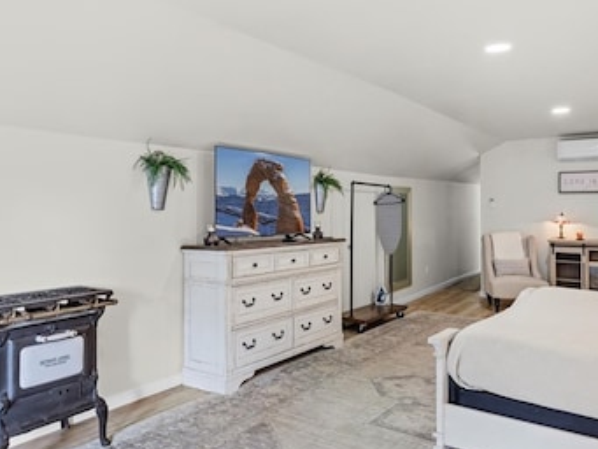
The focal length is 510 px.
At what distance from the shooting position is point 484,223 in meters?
7.52

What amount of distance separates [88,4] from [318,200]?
140 inches

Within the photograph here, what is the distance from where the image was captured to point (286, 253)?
4521mm

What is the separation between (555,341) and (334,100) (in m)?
2.58

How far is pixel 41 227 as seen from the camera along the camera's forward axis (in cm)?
328

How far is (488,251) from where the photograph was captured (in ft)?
22.7

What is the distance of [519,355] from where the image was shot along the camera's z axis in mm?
2594

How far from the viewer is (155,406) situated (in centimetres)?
376

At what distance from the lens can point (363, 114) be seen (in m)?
4.79

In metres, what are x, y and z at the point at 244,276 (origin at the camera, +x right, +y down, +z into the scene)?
(-0.43, 0.41, 4.10)

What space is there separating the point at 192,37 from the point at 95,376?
2.09 metres

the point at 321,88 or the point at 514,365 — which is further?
the point at 321,88

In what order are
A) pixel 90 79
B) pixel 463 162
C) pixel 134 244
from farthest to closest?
pixel 463 162
pixel 134 244
pixel 90 79

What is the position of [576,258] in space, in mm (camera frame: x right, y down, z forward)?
(3639, 442, 6670)

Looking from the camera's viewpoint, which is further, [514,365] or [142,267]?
[142,267]

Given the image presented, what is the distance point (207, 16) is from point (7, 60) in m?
1.05

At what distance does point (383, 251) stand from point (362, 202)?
81cm

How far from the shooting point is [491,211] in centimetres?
745

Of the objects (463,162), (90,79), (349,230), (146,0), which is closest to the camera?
(146,0)

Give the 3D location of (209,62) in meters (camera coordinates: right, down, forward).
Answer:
(-0.57, -1.03, 3.22)

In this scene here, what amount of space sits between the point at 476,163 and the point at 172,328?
5.74m

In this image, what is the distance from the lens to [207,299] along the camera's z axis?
407 centimetres

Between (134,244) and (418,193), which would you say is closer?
(134,244)
